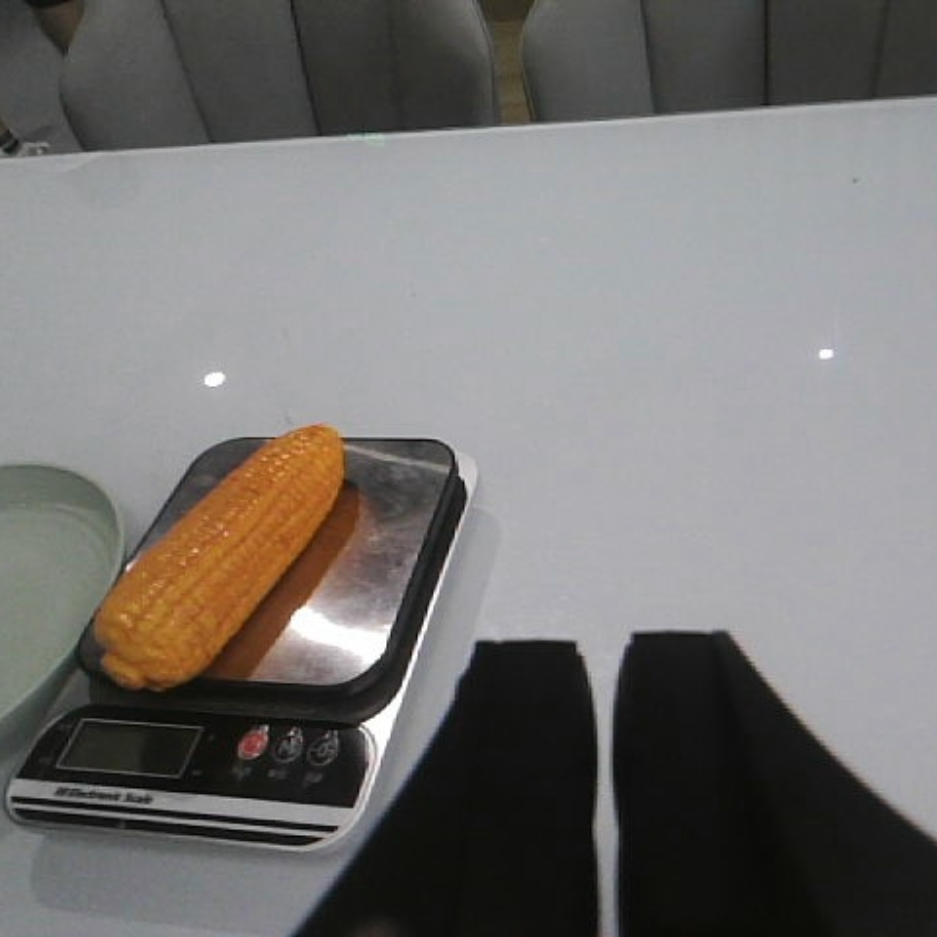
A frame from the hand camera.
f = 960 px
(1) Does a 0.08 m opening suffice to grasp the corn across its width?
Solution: Yes
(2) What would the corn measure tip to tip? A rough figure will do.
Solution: About 0.13 m
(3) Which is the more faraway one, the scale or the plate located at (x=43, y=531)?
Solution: The plate
